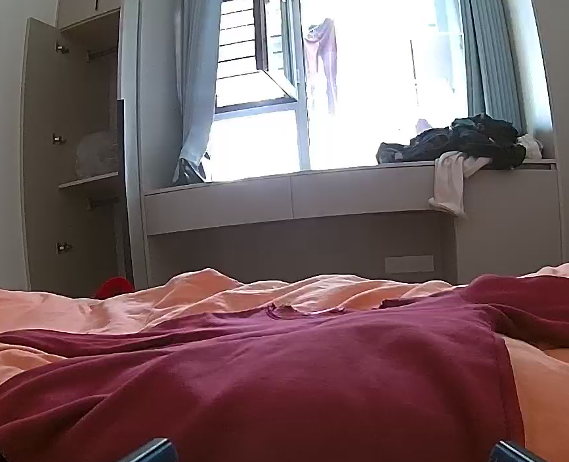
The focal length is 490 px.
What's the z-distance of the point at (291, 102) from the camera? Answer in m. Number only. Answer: 2.76
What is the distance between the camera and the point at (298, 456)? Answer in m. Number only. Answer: 0.22
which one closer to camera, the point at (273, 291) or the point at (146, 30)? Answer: point at (273, 291)
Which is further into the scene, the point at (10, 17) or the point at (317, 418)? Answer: point at (10, 17)
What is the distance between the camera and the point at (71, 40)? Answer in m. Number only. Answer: 2.46
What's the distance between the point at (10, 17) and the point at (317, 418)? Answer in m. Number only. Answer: 2.54
